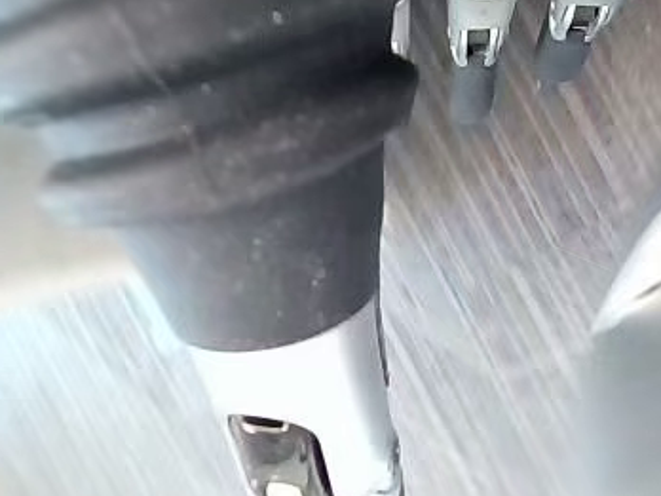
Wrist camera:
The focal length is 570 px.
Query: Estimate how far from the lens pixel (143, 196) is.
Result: 90mm.
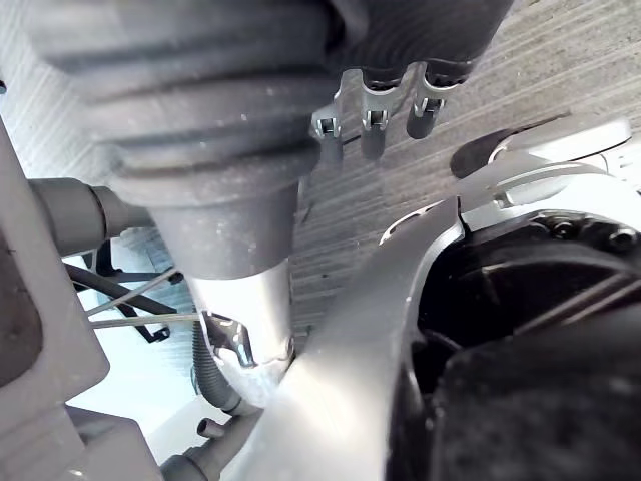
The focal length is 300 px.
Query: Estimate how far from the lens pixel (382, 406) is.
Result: 50mm.
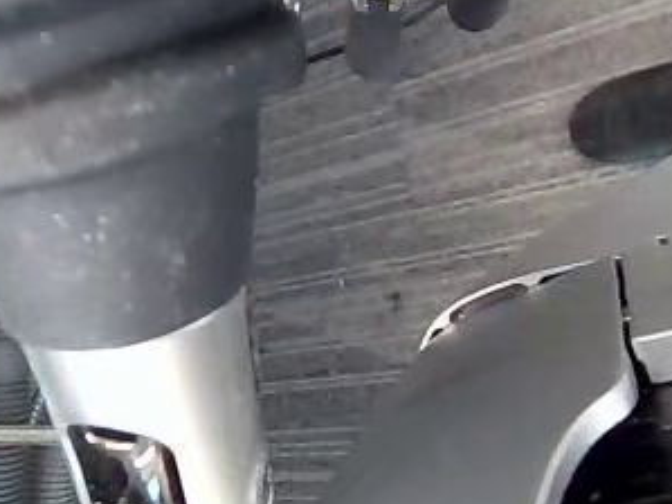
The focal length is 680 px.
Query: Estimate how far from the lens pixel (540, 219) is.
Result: 618mm.
